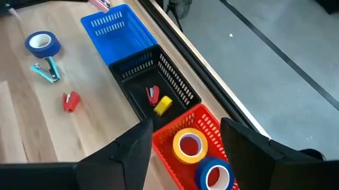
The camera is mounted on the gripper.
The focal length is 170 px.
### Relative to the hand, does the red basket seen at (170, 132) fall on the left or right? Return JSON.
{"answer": "left"}

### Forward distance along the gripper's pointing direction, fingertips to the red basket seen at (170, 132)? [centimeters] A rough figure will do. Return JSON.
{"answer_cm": 16}

